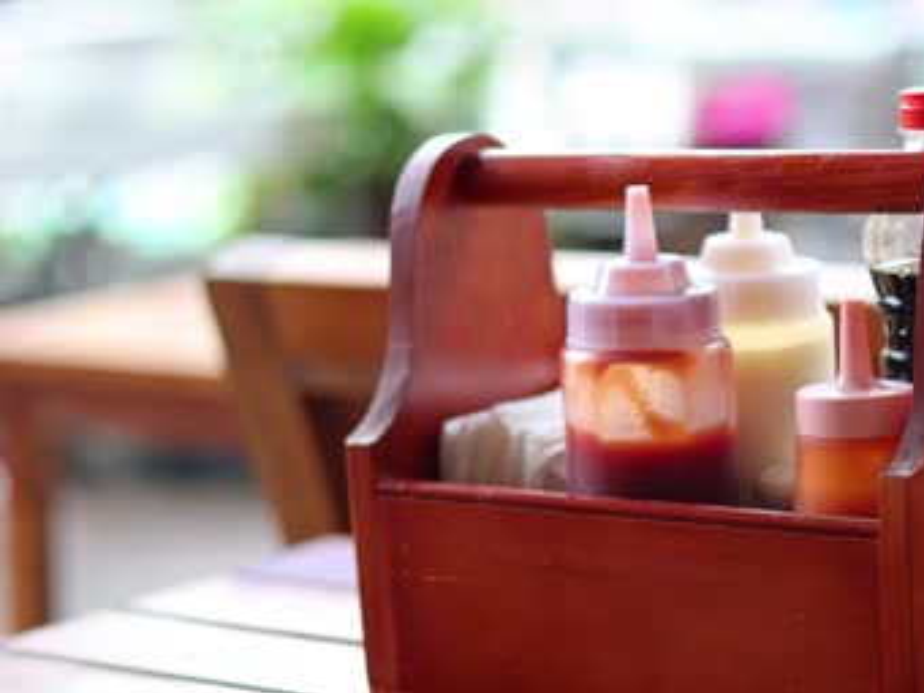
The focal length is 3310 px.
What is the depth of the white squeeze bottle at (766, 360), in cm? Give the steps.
Endpoints: (738, 211), (787, 507)
Physical span ≈ 14.3 cm
Apparent span = √((787 − 738)² + (507 − 211)²) = 300 px
Distance = focal length × physical span ÷ apparent span = 3310 × 14.3 ÷ 300 = 157.8 cm
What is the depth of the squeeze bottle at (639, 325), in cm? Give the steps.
Endpoints: (647, 186), (647, 498)
Physical span ≈ 14.4 cm
Apparent span = 498 − 186 = 312 px
Distance = focal length × physical span ÷ apparent span = 3310 × 14.4 ÷ 312 = 152.8 cm
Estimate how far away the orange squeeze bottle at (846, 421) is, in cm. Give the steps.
Endpoints: (865, 305), (796, 510)
Physical span ≈ 9.7 cm
Apparent span = √((865 − 796)² + (510 − 305)²) = 216 px
Distance = focal length × physical span ÷ apparent span = 3310 × 9.7 ÷ 216 = 148.6 cm
